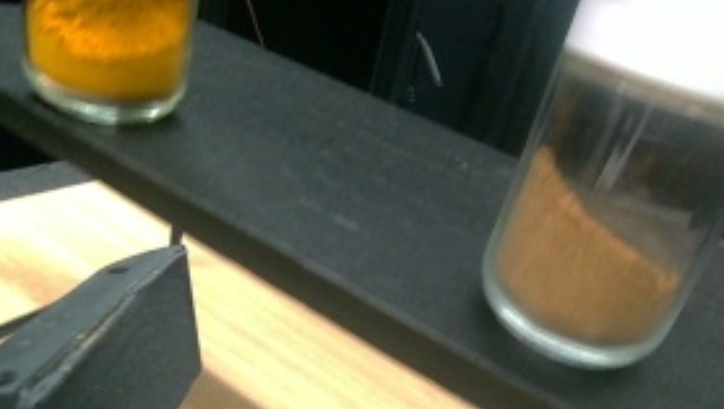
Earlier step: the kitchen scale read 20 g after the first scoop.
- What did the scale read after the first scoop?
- 20 g.
- does the point at (647, 230) sit closer to the lens than the point at (321, 342) does
(Y/N)
- Y
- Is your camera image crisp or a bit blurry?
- A bit blurry.
- camera to the point at (92, 233) distance pls
Answer in a sentence.
- It's 436 mm away.
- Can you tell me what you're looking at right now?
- I see two clear glass jars of powder, one yellow-orange and one brown, on a dark shelf above a light wooden surface, with a dark gripper part at the lower left.
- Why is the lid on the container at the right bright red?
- It isn't red; it's white.
